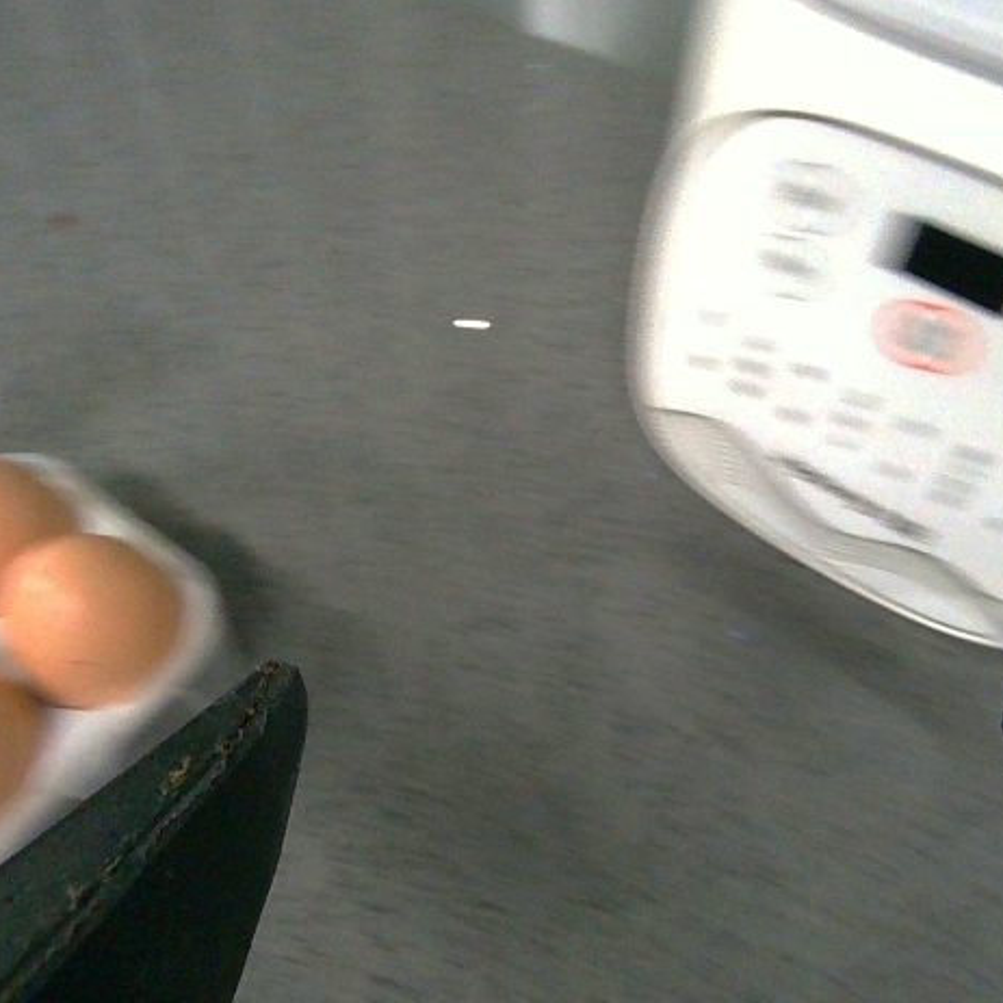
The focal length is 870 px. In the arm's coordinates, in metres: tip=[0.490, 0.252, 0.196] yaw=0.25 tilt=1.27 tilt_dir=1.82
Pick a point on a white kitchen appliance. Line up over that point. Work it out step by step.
White kitchen appliance: at (945, 341)
Going straight down, the gripper lands at: (593, 991)
Error right in the image: about 0.073 m
Error up in the image: about 0.100 m
Image right, in the arm's axes = (cos(yaw), sin(yaw)) = (cos(0.25), sin(0.25)) = (0.969, 0.247)
Image up, in the arm's axes = (-sin(yaw), cos(yaw)) = (-0.247, 0.969)
Move = error right * image right + error up * image up = 0.073 * (0.969, 0.247) + 0.100 * (-0.247, 0.969) = (0.046, 0.115) m
Goal = tip + move = (0.490, 0.252) + (0.046, 0.115) = (0.536, 0.367) m
Length of the move = sqrt(0.046^2 + 0.115^2) = 0.124 m
Lined up to begin with (within 0.02 m)? 0.124 >= 0.02, so no
